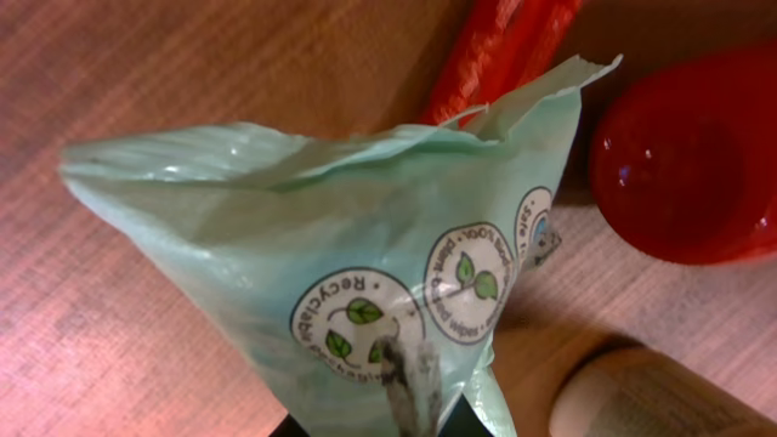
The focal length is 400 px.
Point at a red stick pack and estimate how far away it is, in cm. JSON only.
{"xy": [498, 55], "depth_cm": 12.7}
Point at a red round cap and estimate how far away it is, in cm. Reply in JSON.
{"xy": [692, 158], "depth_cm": 11.5}
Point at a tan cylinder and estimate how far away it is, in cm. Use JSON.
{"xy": [642, 395], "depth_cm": 14.5}
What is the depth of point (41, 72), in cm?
10.6
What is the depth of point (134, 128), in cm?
11.4
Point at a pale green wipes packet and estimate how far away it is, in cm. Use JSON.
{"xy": [352, 267], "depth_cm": 6.3}
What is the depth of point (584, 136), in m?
0.148
